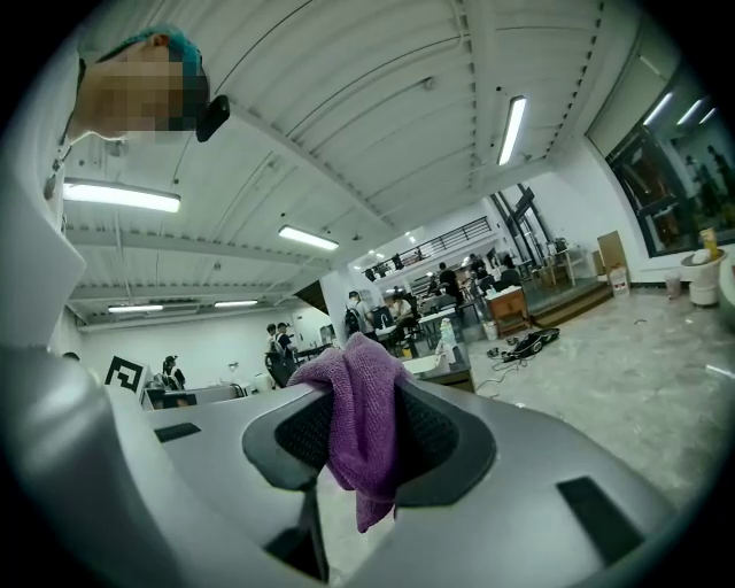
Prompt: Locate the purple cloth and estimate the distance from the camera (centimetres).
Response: (358,442), 8 cm

